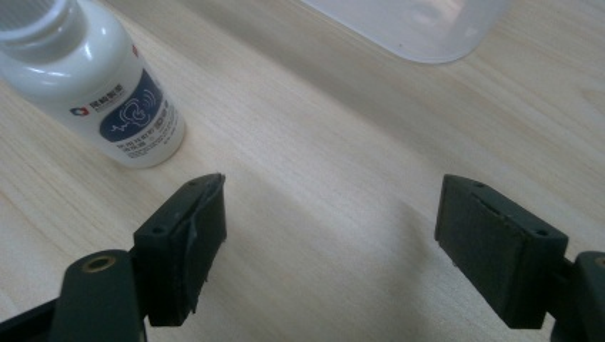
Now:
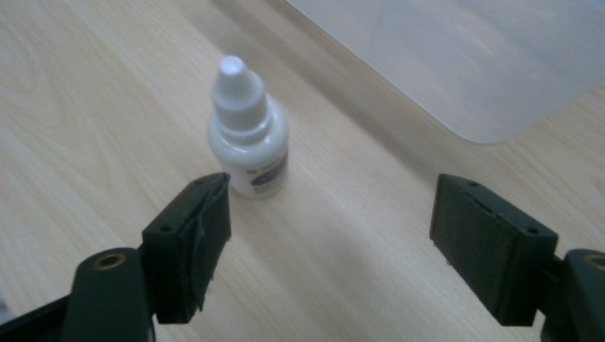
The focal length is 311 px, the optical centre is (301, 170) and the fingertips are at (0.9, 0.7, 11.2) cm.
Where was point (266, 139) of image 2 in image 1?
[85, 51]
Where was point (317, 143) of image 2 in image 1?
[225, 89]
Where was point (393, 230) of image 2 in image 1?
[328, 183]
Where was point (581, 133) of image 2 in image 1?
[554, 38]
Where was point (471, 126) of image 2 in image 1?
[418, 44]
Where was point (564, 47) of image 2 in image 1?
out of view
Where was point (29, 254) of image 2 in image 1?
out of view
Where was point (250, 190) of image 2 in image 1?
[118, 151]
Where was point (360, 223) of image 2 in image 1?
[284, 180]
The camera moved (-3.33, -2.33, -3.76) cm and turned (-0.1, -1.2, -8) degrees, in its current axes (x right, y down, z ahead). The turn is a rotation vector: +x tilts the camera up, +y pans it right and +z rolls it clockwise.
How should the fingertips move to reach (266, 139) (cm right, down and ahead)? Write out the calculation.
In image 1: (85, 51)
Lens distortion: small
With the camera's turn undone = (85, 51) rotated by (0.1, 1.2, 8) degrees = (113, 24)
Shift in x = 113 - 266 = -153 px
Pixels from centre = 113 - 301 = -188 px
Depth = (focal length * move right - pixels from centre * move ahead) / shift = (311 * (-3.33) - (-188) * (-3.76)) / (-153) = (-1035.63 - 706.88) / (-153) = -1742.51 / (-153) = 11.4 cm
Right of the camera = (x - centre x) * depth / focal length = (266 - 301) * 11.4 / 311 = -1.3 cm
Down from the camera = (y - centre y) * depth / focal length = (139 - 170) * 11.4 / 311 = -1.1 cm
From the fingertips = (right, down, depth) - fingertips = (-1.3, -1.1, 11.4) - (0.9, 0.7, 11.2) = (-2.2, -1.8, 0.2) cm
If I closed now, would that point be between the fingertips? maybe
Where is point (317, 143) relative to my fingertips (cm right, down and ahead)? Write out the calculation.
In image 1: (225, 89)
Lens distortion: small
With the camera's turn undone = (225, 89) rotated by (0.1, 1.2, 8) degrees = (244, 79)
Shift in x = 244 - 317 = -73 px
Pixels from centre = 244 - 301 = -57 px
Depth = (focal length * move right - pixels from centre * move ahead) / shift = (311 * (-3.33) - (-57) * (-3.76)) / (-73) = (-1035.63 - 214.32) / (-73) = -1249.95 / (-73) = 17.1 cm
Right of the camera = (x - centre x) * depth / focal length = (317 - 301) * 17.1 / 311 = 0.9 cm
Down from the camera = (y - centre y) * depth / focal length = (143 - 170) * 17.1 / 311 = -1.5 cm
From the fingertips = (right, down, depth) - fingertips = (0.9, -1.5, 17.1) - (0.9, 0.7, 11.2) = (0.0, -2.2, 5.9) cm
If I closed now, would that point be between the fingertips? no
